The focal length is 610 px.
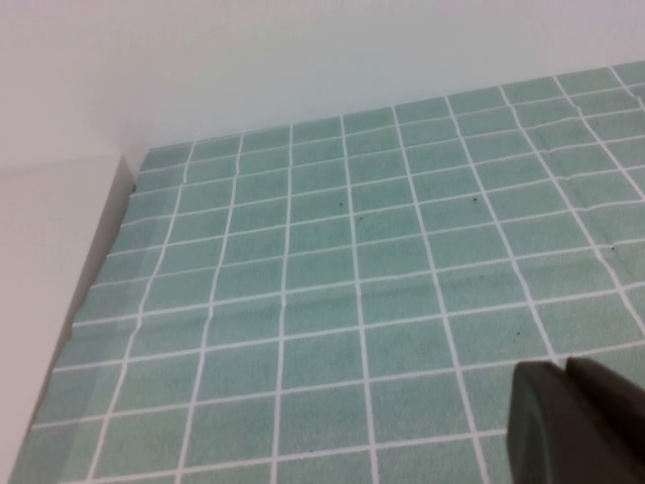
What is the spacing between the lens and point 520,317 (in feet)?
1.058

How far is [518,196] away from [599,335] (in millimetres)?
123

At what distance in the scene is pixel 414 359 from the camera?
1.030 feet

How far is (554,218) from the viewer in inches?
14.82

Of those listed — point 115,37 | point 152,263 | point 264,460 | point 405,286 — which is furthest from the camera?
point 115,37

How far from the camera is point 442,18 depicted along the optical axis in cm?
47.9

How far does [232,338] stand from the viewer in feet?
1.148

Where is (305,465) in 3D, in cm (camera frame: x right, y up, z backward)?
(-0.9, -10.0, -28.1)

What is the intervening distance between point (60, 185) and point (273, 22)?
228mm

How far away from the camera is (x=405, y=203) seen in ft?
1.370

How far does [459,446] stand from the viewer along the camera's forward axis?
27.4cm

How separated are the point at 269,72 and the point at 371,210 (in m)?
0.167

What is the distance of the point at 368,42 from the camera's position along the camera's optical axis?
49.1cm

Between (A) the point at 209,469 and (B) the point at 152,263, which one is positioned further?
(B) the point at 152,263

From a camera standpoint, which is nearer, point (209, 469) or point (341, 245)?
point (209, 469)

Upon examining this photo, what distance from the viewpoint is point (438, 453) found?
0.273 metres

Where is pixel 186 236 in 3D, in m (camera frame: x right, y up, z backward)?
(-0.099, 0.008, -0.439)

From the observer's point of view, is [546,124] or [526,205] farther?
[546,124]

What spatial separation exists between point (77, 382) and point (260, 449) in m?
0.124

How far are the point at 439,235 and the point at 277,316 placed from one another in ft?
0.375

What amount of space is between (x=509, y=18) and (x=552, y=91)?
67 millimetres

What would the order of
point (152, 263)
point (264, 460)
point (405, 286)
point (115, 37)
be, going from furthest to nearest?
point (115, 37)
point (152, 263)
point (405, 286)
point (264, 460)

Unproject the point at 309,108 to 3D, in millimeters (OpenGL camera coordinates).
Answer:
(-13, 119, -528)
